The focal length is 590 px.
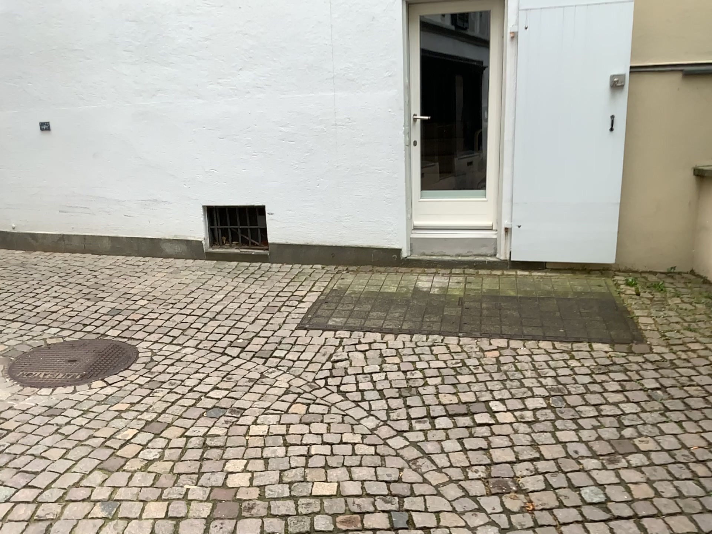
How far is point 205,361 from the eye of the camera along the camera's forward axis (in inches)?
140

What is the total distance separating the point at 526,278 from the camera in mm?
4633

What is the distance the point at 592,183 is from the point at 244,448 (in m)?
3.29

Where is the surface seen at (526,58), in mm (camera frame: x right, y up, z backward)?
(1309, 1557, -4410)

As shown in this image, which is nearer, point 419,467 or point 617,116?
point 419,467

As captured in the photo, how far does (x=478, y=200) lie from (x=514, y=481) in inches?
117

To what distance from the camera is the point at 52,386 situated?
3.26 m

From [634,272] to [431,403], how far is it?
2598mm

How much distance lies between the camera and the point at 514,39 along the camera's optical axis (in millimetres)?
4422

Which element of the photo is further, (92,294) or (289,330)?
(92,294)

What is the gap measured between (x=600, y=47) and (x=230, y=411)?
140 inches

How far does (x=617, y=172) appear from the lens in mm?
4438

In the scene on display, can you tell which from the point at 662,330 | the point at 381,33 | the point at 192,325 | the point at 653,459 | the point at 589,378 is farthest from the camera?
the point at 381,33

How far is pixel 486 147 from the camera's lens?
191 inches

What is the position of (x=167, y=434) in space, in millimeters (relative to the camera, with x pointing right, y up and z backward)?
(-852, -775, -2752)

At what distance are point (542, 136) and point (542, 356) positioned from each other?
6.20 ft

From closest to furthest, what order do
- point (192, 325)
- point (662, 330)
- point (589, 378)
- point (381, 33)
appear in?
point (589, 378), point (662, 330), point (192, 325), point (381, 33)

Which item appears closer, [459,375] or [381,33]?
[459,375]

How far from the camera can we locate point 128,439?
2703mm

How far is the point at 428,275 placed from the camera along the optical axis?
189 inches

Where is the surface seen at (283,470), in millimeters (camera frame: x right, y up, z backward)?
(-277, -847, -2473)

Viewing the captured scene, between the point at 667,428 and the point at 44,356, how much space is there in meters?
3.47

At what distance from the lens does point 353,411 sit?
2961 mm
